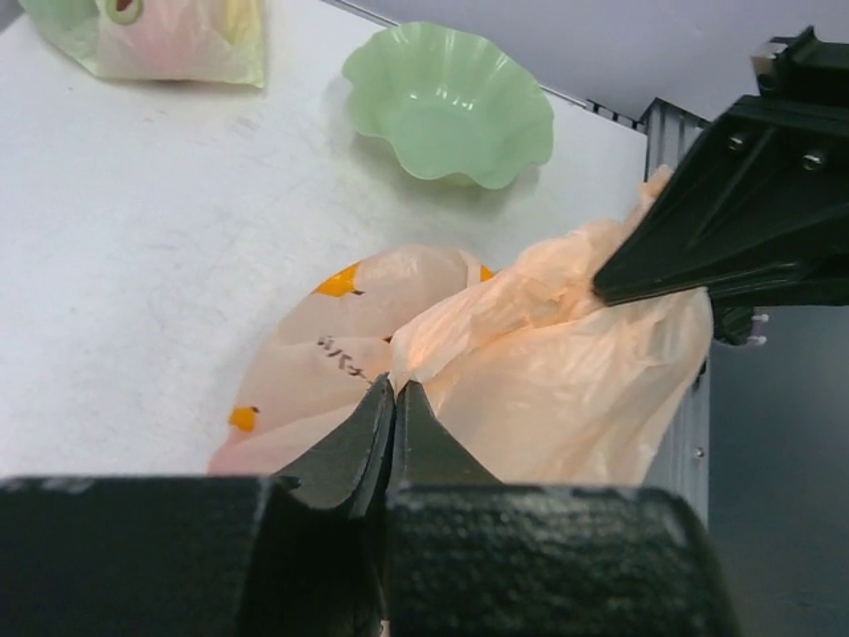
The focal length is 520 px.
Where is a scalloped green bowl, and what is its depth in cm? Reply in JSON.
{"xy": [458, 109], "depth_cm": 61.2}
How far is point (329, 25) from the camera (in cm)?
63.3
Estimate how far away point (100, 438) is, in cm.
38.2
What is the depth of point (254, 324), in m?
0.45
